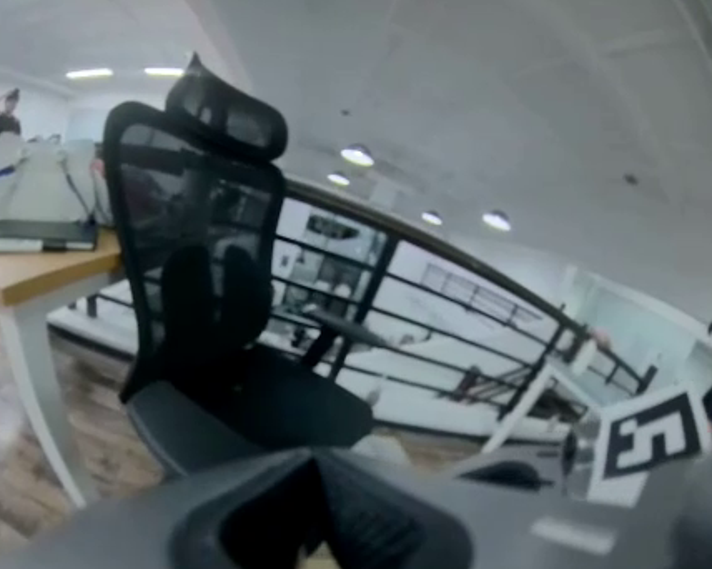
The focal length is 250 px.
What is the distance between the camera and the spot at (348, 356)?

135.9 cm.

Let me know the depth of the spot at (323, 386).

70.3 cm.

Guess how far the spot at (143, 168) is from the lens.

31.8 cm.

Depth-wise, how much farther is the spot at (454, 436) than the spot at (345, 350)?

18.4 cm.

From the camera's point of view, which is nearer: the spot at (260, 107) or the spot at (90, 308)?

The spot at (260, 107).

How far are the spot at (348, 356) and the spot at (260, 107) from each other?

119.3 cm.

